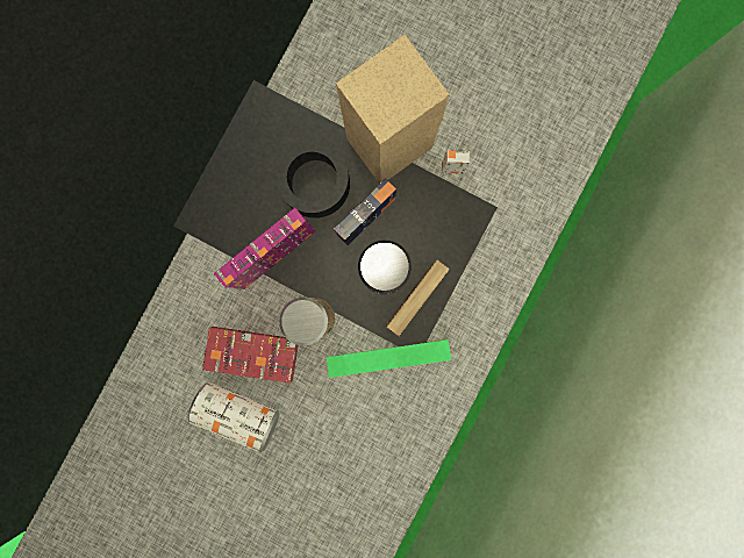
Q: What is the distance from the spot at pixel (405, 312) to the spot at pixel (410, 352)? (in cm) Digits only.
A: 10.2
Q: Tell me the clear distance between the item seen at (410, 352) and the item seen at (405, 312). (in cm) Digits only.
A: 2.1
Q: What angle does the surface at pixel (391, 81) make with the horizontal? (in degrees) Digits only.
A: 0
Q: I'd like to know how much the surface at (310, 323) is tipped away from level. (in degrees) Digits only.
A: 0
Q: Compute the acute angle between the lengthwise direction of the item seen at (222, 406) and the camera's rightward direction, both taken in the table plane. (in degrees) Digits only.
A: 22
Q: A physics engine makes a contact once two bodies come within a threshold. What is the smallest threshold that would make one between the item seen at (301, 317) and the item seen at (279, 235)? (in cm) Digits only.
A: 7.4
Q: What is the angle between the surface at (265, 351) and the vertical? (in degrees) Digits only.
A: 90
